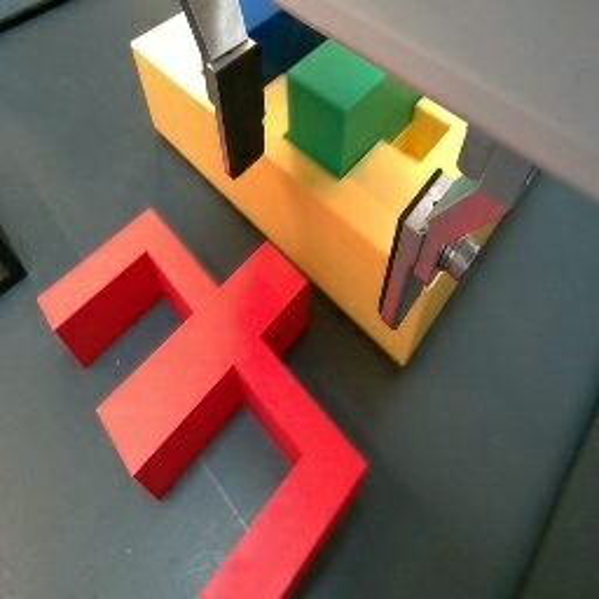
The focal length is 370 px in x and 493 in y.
| camera proximity the surface at <242, 33> vs the surface at <373, 153> | the surface at <242, 33> |
| the surface at <548, 485> depth from viewpoint | 6 inches |
| the surface at <389, 157> z distance from camera | 7 inches |
| the surface at <176, 546> distance to camera | 6 inches |
| Euclidean distance the surface at <176, 546> to the surface at <242, 33> | 6 inches |
| distance from camera to the surface at <335, 118> | 6 inches |
| lens-to-surface at <22, 162> distance | 11 inches |
| straight-line distance the surface at <373, 153> to the surface at <548, 485> | 6 inches |
